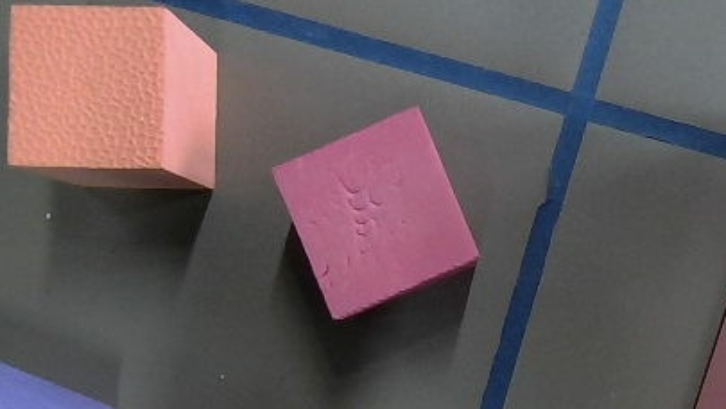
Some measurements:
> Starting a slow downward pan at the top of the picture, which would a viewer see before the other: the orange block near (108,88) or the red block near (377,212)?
the orange block
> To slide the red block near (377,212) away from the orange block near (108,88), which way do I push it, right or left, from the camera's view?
right
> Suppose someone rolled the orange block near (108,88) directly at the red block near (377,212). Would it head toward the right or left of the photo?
right
